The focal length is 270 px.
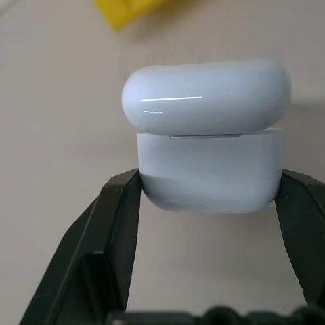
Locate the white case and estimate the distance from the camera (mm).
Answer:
(208, 136), 82 mm

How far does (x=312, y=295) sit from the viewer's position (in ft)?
0.221

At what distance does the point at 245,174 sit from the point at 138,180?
36 millimetres

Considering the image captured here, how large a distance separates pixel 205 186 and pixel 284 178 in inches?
1.02

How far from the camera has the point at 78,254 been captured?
6.3cm

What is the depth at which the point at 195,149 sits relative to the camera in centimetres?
8.4

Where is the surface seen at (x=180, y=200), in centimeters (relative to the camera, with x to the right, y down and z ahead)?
(0.6, 1.3, 8.9)

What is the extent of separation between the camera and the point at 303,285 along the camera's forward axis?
71mm

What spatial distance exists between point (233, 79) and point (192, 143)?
0.90 inches

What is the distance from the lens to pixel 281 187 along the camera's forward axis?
86 millimetres

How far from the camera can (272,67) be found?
7.1cm

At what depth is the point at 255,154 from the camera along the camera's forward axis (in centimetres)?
8.1

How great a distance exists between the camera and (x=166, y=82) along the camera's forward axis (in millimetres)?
75

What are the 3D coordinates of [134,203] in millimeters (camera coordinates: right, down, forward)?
(-9, 13, 86)

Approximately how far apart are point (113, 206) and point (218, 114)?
0.037 m
